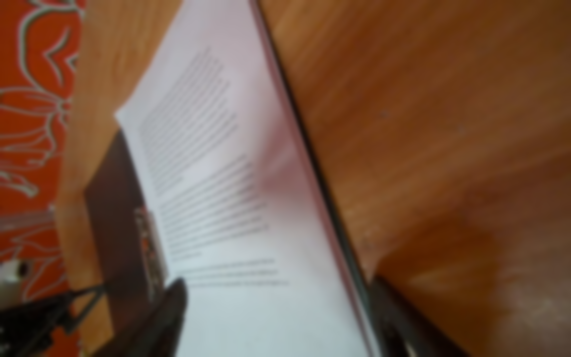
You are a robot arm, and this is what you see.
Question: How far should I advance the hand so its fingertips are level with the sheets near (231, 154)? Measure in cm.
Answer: about 7.0 centimetres

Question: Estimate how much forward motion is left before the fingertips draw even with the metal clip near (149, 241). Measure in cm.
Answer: about 11.5 centimetres

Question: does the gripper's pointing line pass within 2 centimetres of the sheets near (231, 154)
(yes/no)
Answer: no

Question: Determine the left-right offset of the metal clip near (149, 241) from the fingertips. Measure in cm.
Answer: left by 14.8 centimetres

